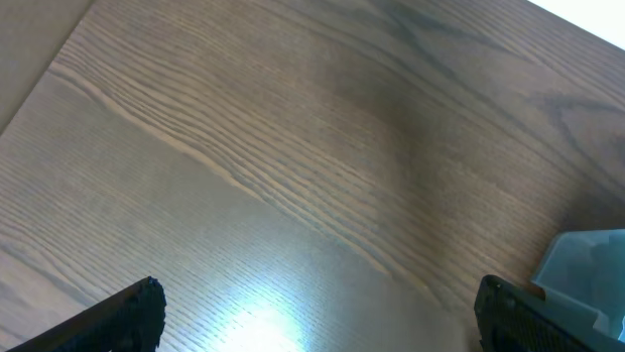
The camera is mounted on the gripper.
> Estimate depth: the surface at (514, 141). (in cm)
35.9 cm.
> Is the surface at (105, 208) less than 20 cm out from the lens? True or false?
False.
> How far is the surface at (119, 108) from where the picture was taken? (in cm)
37.1 cm.
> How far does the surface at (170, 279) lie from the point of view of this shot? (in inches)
13.7 in.
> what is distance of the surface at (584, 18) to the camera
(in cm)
36.4 cm.
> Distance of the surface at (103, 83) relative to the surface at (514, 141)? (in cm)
47.0 cm.
